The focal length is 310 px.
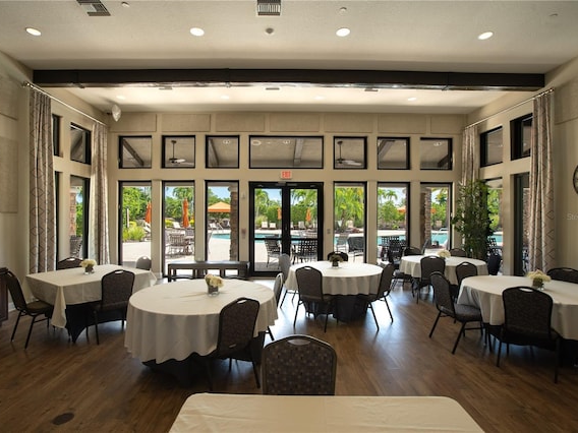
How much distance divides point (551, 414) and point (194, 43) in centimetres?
604

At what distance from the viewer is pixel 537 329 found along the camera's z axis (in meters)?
3.31

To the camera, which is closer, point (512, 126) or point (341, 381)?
point (341, 381)

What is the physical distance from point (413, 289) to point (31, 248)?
7.54 m

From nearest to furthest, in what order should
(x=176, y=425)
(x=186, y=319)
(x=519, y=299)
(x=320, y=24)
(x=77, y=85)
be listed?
1. (x=176, y=425)
2. (x=186, y=319)
3. (x=519, y=299)
4. (x=320, y=24)
5. (x=77, y=85)

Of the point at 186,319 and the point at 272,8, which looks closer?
the point at 186,319

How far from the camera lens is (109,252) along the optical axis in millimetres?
7898

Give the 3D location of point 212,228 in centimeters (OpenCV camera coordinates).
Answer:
(-205, 31, 830)

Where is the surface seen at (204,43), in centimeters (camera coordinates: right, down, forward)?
(-131, -267, 479)

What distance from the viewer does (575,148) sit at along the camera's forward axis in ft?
18.1

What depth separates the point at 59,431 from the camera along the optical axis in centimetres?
236

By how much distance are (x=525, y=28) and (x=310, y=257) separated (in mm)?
5964

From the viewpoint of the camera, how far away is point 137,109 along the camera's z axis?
7809mm

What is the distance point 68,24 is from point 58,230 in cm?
390

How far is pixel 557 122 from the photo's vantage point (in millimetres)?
5874

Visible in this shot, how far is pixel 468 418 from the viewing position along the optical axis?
1424mm

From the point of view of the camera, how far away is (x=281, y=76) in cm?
560

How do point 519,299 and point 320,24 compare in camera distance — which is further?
point 320,24

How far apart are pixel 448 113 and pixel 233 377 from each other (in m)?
8.17

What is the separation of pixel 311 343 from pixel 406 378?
2.03 metres

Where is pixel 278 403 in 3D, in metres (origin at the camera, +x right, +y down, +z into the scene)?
(-0.05, 0.88, 1.48)

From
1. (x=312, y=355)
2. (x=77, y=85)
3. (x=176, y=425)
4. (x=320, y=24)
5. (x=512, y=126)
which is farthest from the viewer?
(x=512, y=126)

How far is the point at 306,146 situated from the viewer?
27.3 feet
